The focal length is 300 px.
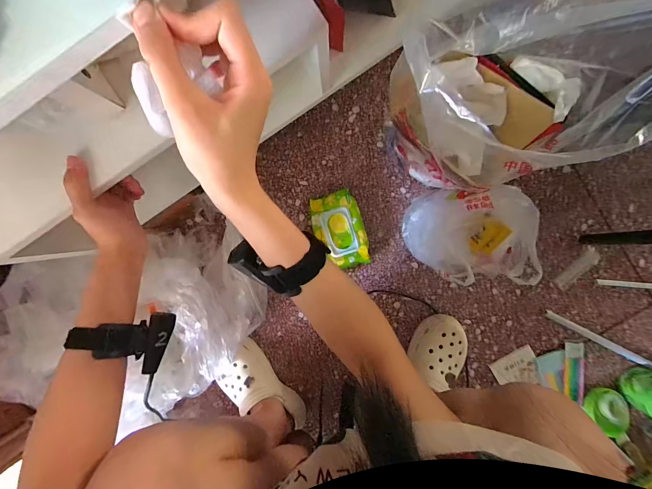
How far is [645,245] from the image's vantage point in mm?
699

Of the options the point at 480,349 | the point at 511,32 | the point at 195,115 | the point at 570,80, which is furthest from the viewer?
the point at 480,349

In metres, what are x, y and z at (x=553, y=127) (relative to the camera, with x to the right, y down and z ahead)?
(0.279, -0.143, 0.372)

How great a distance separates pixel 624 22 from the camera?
272 mm

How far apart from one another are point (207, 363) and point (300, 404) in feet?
0.820

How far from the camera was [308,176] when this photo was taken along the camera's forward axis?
67.3 cm

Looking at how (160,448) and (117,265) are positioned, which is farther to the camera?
(117,265)

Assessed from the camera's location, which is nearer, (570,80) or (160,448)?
(160,448)

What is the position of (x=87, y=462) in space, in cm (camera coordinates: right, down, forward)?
(-22.4, 20.4, 28.4)

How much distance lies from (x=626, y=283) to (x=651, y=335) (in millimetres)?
145

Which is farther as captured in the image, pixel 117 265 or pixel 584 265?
pixel 584 265

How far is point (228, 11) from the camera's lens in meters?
0.179

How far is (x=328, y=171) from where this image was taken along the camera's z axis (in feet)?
2.207

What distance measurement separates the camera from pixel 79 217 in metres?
0.322

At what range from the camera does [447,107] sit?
228 mm

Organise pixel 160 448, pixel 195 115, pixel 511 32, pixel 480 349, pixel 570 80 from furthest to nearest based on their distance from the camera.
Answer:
pixel 480 349 > pixel 570 80 > pixel 160 448 > pixel 511 32 > pixel 195 115

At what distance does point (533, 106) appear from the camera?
16.98 inches

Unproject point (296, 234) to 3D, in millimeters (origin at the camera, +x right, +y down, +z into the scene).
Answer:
(-25, -8, 256)

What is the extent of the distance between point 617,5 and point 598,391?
82.5 centimetres

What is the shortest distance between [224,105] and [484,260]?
1.886 feet

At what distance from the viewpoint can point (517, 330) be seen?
716mm

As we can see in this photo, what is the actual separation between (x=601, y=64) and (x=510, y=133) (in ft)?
0.645

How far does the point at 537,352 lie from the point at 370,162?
23.47 inches
